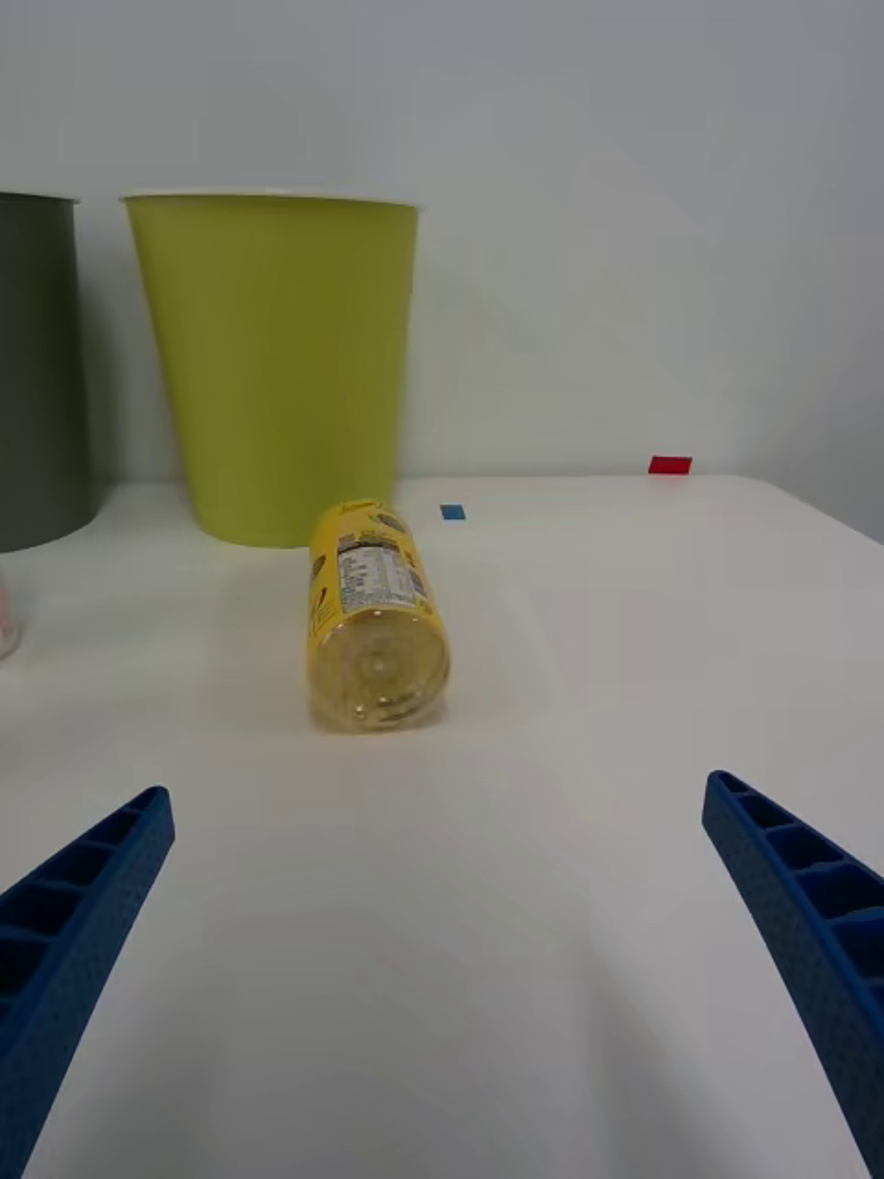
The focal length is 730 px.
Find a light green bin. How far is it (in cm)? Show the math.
Location: (284, 354)
Endpoints: (246, 544), (271, 195)
Size in the image = √((271 − 246)² + (544 − 195)²) = 350 px
Real size ≈ 23.0 cm
Depth = focal length × real size ÷ size in the image = 730 × 23.0 ÷ 350 = 48.0 cm
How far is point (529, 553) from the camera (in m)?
0.535
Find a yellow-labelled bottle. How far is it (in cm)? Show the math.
Location: (376, 632)
Endpoints: (310, 616), (439, 616)
Size in the image = 439 − 310 = 129 px
Real size ≈ 5.8 cm
Depth = focal length × real size ÷ size in the image = 730 × 5.8 ÷ 129 = 32.8 cm
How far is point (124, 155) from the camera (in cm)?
54.6
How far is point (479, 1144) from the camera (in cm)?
17.8
